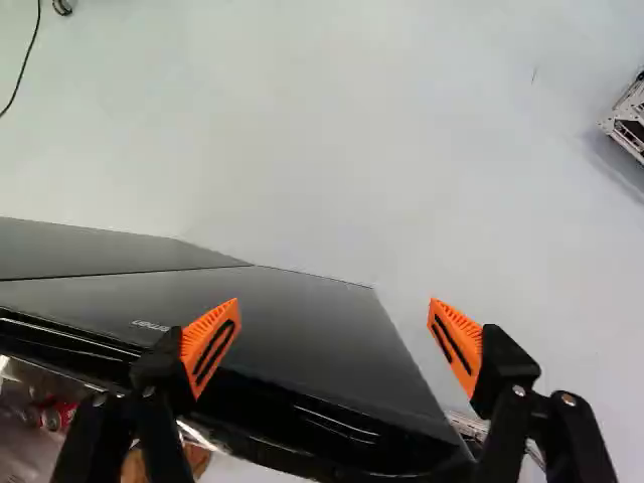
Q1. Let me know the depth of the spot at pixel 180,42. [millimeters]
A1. Depth: 1045 millimeters.

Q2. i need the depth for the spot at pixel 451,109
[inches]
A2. The spot at pixel 451,109 sits about 36.3 inches away.

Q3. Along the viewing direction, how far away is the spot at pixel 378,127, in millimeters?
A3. Roughly 948 millimeters from the viewpoint.

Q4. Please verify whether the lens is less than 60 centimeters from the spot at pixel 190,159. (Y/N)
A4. N

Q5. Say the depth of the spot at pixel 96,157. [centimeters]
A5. The spot at pixel 96,157 sits about 107.3 centimeters away.

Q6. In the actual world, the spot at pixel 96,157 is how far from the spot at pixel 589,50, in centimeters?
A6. The distance is about 211.8 centimeters.

